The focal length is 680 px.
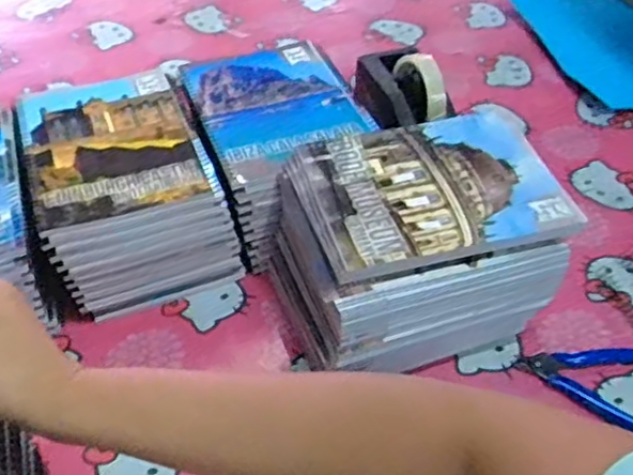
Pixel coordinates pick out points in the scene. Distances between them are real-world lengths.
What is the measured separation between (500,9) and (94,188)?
72.5 centimetres

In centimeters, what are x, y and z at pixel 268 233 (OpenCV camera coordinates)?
(-4.4, -0.3, 63.2)

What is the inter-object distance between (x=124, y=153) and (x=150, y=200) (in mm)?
67

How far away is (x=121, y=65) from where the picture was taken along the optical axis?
0.921 m

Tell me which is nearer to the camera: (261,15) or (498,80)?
(498,80)

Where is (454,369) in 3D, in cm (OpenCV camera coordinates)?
(12.2, 11.7, 60.6)

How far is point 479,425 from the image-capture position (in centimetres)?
35.6

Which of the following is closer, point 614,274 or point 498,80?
point 614,274

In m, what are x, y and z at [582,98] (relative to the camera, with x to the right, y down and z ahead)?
(0.340, -0.177, 0.885)

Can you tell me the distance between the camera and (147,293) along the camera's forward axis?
2.104 ft

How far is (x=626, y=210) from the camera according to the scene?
771 millimetres

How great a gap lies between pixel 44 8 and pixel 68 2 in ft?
0.123

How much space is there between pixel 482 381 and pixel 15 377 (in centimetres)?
40.3

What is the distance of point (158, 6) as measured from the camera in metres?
1.036

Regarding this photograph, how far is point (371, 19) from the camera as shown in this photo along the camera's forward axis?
41.20 inches

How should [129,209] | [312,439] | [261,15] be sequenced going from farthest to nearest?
[261,15] → [129,209] → [312,439]

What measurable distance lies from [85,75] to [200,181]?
1.364ft

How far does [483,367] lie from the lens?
61.1 cm

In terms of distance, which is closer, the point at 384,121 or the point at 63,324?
the point at 63,324

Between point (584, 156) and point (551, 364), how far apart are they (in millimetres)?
310

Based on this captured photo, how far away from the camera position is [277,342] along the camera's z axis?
0.613 m

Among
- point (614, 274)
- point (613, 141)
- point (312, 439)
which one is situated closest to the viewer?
point (312, 439)

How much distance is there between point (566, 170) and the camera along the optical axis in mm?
821
